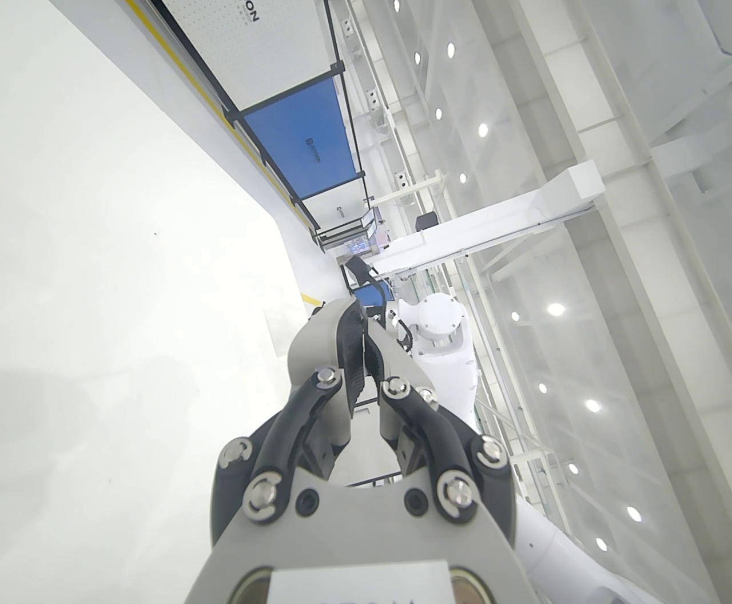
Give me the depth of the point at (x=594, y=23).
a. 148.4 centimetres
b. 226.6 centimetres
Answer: b
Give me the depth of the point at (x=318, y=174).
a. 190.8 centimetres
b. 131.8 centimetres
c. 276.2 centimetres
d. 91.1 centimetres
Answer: c
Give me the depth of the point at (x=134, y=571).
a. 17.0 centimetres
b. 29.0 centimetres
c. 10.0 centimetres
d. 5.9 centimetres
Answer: a
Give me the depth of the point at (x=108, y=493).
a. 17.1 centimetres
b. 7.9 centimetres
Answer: a
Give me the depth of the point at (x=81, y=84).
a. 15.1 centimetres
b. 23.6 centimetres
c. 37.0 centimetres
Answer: b
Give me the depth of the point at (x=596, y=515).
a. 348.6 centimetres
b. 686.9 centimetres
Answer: a
